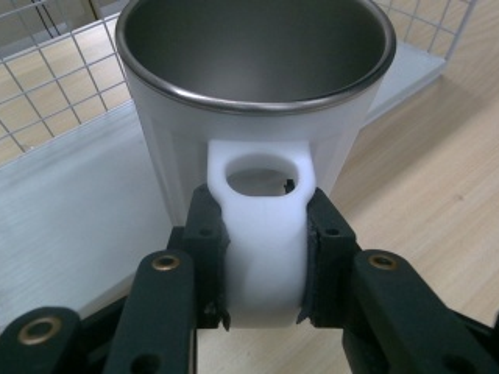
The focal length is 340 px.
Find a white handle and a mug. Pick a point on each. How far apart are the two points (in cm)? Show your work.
White handle: at (265, 220), depth ≈ 7.6 cm
Mug: at (228, 116), depth ≈ 8.1 cm
Difference across the image ≈ 2.6 cm
Depth difference = 8.1 - 7.6 = 0.5 cm
Distance = sqrt(difference across the image^2 + depth difference^2) = sqrt(2.6^2 + 0.5^2) = 2.6 cm
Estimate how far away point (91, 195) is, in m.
0.24
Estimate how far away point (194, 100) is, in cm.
8.1
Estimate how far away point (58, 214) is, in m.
0.23
